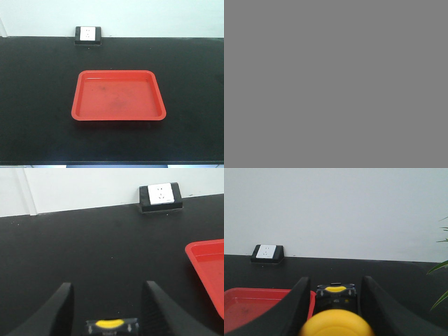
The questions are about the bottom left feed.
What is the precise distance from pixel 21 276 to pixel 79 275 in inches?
6.10

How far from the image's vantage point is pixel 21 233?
81.3 cm

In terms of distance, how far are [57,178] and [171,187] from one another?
0.429 metres

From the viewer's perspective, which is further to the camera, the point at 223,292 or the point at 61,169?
the point at 61,169

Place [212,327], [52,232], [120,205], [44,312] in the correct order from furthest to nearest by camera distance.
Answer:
[120,205]
[52,232]
[212,327]
[44,312]

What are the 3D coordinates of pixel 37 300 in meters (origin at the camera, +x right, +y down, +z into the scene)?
(-0.169, 0.111, 0.536)

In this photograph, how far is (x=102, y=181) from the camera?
87.2 cm

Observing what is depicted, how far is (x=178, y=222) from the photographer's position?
2.504 feet

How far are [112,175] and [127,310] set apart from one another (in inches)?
21.84

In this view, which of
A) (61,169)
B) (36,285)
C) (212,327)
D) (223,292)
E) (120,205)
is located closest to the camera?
(212,327)

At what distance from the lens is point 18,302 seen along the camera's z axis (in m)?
0.536

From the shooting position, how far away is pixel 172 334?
2.99 inches

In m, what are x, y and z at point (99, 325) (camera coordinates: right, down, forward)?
(-0.005, 0.032, 0.104)

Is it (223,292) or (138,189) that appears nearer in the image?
(223,292)

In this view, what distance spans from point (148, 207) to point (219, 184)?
0.298 metres

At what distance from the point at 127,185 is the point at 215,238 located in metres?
0.387

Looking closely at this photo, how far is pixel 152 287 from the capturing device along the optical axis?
0.367 feet

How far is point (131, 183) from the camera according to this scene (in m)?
0.877

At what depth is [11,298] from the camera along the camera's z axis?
55.0 centimetres

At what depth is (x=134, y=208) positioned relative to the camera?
0.880 metres

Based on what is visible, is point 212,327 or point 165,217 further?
point 165,217

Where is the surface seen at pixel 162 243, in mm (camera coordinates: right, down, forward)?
(146, -27, 676)

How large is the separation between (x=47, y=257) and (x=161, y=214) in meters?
0.419
